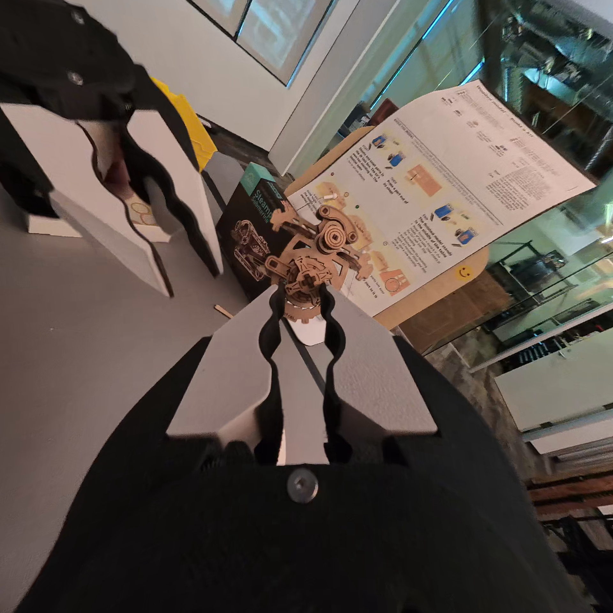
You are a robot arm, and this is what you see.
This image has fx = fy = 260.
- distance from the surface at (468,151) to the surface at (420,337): 2.51 meters
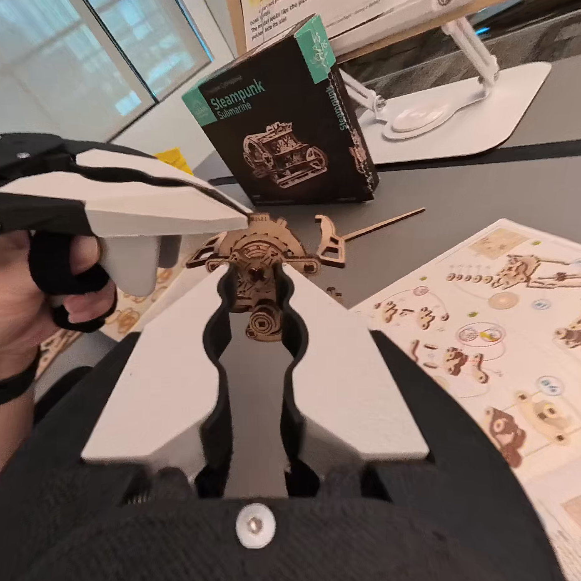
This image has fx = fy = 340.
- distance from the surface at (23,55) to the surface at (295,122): 2.97 meters
